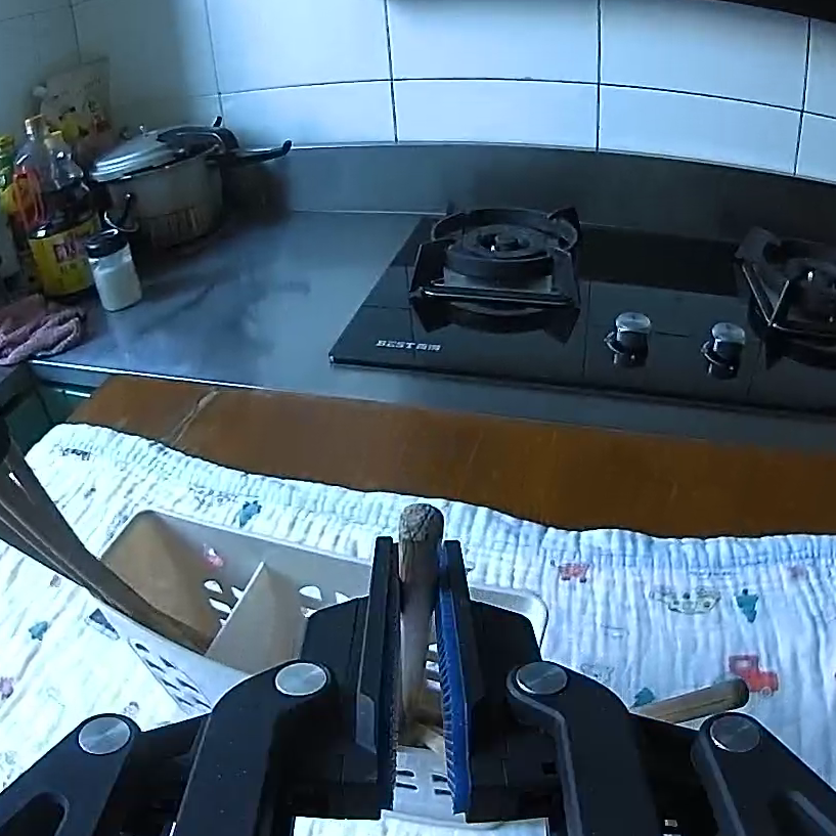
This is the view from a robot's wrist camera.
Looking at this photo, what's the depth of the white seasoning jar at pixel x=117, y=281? 82.2 cm.
